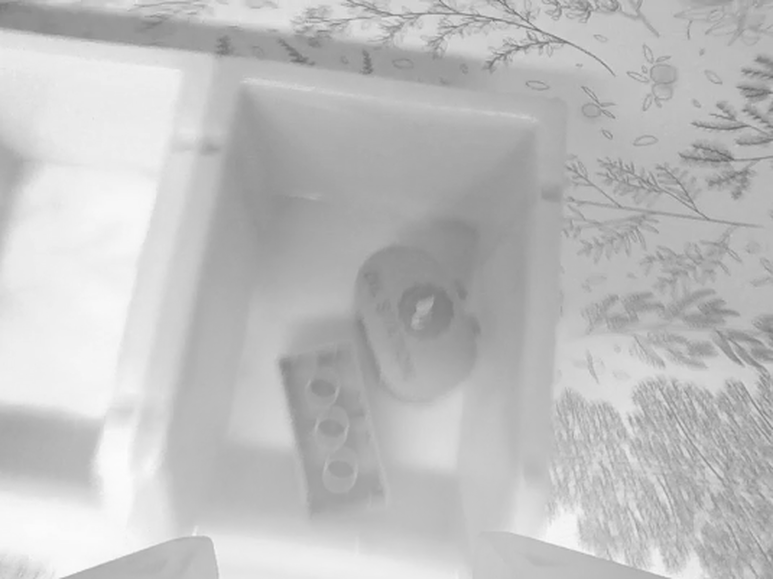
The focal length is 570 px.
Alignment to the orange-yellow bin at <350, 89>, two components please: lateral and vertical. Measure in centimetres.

right 0.4 centimetres; up 7.0 centimetres

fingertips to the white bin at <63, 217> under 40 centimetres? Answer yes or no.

yes

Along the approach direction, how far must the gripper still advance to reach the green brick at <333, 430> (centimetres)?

11.5 centimetres

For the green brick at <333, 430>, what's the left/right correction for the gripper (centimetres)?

left 0.3 centimetres

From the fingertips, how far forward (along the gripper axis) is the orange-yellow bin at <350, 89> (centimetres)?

13.7 centimetres

